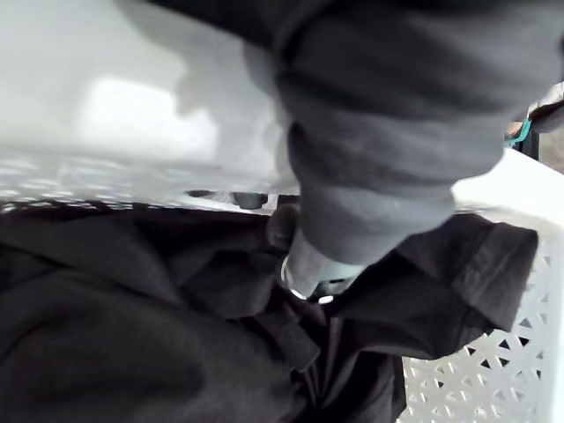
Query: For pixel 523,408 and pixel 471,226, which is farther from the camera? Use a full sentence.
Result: Between pixel 523,408 and pixel 471,226, the one lying at greater depth is pixel 523,408.
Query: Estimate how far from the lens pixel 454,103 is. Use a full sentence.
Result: In camera coordinates, pixel 454,103 has a depth of 0.04m.
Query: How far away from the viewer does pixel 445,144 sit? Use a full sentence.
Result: The distance between the camera and pixel 445,144 comes out to 0.05m.
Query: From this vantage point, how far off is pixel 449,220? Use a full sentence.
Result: Pixel 449,220 appears at a camera distance of 0.12m.
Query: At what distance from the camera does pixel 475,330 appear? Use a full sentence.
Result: From the viewpoint of this photo, pixel 475,330 is 0.12m away.
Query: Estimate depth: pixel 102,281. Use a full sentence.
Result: The depth at pixel 102,281 is 0.12m.
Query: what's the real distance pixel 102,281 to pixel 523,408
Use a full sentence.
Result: Measured point to point, pixel 102,281 and pixel 523,408 are 0.23m apart.
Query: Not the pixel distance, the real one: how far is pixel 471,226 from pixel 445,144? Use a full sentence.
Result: The estimated distance from pixel 445,144 to pixel 471,226 is 0.08m.
